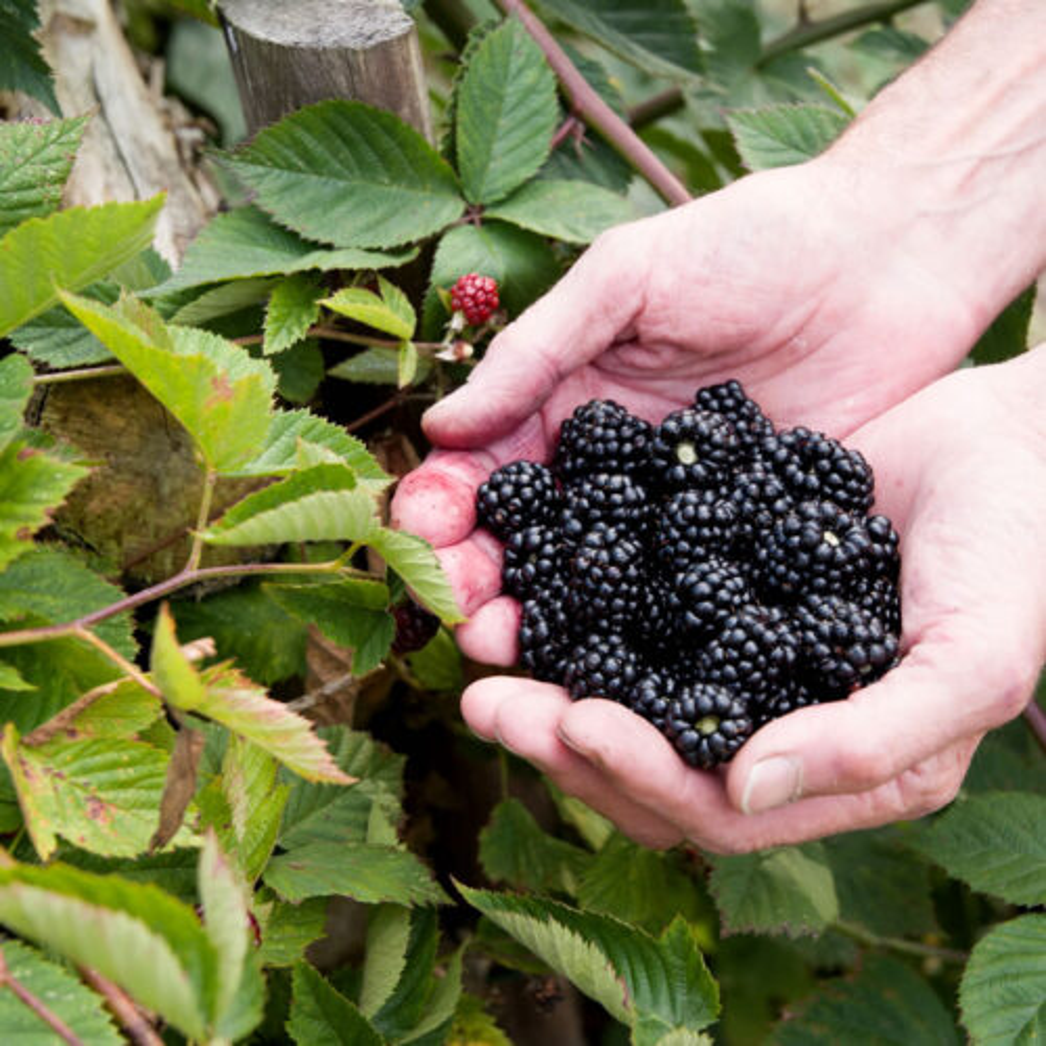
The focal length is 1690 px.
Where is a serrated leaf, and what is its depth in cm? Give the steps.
Pixel: (264, 254)
Edges: (187, 254), (417, 252)
Size in the image = sqrt((417 - 187)**2 + (254 - 252)**2) = 230 px
Real size ~ 6.0 cm
Distance from the camera = focal length * real size / size in the image = 1690 * 6.0 / 230 = 44.1 cm
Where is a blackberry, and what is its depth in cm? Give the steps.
Pixel: (819, 469)
Edges: (764, 440), (871, 494)
Size in the image = sqrt((871 - 764)**2 + (494 - 440)**2) = 120 px
Real size ~ 3.1 cm
Distance from the camera = focal length * real size / size in the image = 1690 * 3.1 / 120 = 43.7 cm
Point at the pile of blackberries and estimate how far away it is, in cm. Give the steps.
Pixel: (699, 565)
Edges: (478, 511), (896, 616)
Size in the image = sqrt((896 - 478)**2 + (616 - 511)**2) = 431 px
Real size ~ 10.9 cm
Distance from the camera = focal length * real size / size in the image = 1690 * 10.9 / 431 = 42.7 cm
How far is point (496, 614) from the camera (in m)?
0.428
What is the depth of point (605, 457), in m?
0.445
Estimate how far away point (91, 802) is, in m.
0.321
